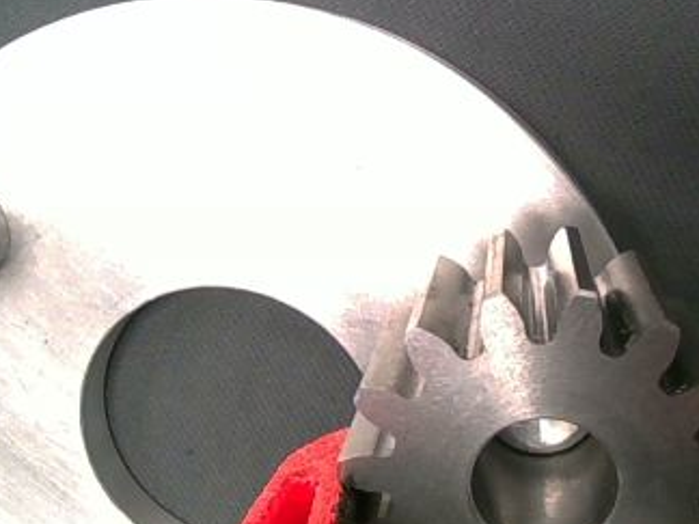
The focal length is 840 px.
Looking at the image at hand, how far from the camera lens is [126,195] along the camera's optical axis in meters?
0.128

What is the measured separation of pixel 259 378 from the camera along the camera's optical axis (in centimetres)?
13.8

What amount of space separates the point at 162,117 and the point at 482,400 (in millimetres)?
68

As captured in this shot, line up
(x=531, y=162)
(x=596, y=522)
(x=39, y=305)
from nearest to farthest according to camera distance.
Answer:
1. (x=596, y=522)
2. (x=531, y=162)
3. (x=39, y=305)

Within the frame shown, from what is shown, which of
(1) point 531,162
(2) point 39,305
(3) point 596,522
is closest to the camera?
(3) point 596,522

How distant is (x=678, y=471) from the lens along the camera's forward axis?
0.077 metres

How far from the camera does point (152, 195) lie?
0.127m

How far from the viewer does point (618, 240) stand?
0.393 feet

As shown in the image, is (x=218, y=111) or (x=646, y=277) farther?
(x=218, y=111)

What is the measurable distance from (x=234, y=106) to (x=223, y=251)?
2.1 cm

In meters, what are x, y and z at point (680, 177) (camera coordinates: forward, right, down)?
(0.116, 0.048, -0.012)

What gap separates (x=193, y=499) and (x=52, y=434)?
0.025 m

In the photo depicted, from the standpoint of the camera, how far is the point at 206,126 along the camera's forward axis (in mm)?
122

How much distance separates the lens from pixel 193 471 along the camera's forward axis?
14.6 centimetres

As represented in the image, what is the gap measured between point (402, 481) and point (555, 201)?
0.164 feet

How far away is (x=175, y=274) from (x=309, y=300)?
0.021m

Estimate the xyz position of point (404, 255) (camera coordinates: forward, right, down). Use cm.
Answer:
(12.0, 0.8, -0.1)

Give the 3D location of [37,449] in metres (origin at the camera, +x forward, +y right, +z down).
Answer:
(0.144, -0.051, 0.031)

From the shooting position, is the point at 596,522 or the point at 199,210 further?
the point at 199,210

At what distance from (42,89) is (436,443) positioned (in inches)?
3.21

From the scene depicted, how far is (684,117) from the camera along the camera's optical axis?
0.114 m

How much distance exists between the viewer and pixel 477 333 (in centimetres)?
8.1

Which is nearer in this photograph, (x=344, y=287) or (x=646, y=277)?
(x=646, y=277)
